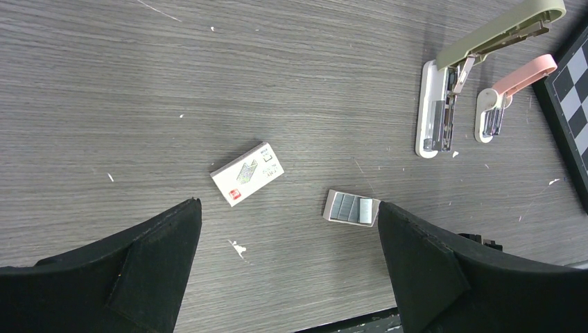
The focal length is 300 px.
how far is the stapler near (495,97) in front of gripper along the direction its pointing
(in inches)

7.9 inches ahead.

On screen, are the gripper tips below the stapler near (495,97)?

Yes.

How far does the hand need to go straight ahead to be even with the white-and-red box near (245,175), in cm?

Approx. 7.2 centimeters.

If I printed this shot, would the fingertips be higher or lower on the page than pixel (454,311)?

The fingertips are higher in the shot.

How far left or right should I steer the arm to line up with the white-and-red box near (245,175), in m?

It comes to 0.037 meters left.

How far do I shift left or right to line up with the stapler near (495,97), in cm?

Close to 23.6 centimeters right.

